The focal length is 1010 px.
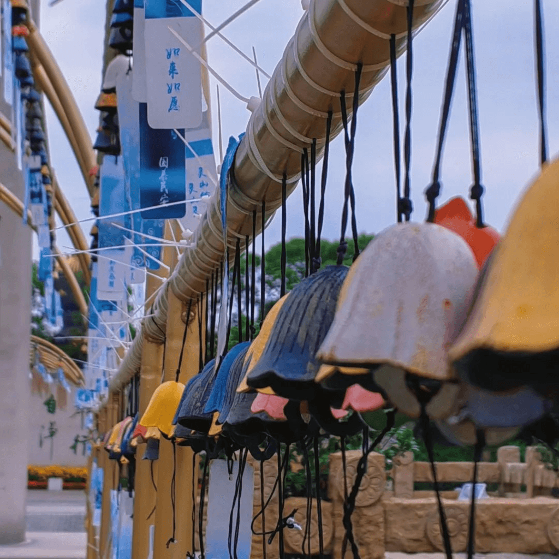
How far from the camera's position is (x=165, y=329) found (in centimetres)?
554

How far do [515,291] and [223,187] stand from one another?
172 cm

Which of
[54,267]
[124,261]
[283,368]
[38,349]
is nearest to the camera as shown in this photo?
[283,368]

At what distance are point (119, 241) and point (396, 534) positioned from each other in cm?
439

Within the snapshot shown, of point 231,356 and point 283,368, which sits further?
point 231,356

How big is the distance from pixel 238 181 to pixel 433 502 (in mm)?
8360

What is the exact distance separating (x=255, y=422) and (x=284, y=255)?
1.43 ft

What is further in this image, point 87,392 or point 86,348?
point 86,348

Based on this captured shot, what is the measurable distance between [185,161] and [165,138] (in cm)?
14

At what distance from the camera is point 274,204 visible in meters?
2.63

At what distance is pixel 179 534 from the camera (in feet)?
13.4

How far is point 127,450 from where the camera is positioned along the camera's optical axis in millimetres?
6238

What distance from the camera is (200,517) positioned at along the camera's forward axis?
2.85m

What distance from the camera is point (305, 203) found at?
1.99m

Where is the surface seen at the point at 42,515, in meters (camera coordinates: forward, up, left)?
(24.25, -5.67, 5.70)

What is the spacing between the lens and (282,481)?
6.38ft

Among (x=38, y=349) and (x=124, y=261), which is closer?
(x=124, y=261)

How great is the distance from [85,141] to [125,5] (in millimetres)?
7810

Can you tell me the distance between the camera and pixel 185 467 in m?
4.23

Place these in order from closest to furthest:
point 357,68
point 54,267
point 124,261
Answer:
point 357,68 < point 124,261 < point 54,267

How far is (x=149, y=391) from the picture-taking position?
593cm

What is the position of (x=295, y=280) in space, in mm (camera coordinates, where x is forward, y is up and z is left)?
(13867, -19, -222)

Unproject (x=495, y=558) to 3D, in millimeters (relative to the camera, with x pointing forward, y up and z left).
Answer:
(10961, -3032, -2349)
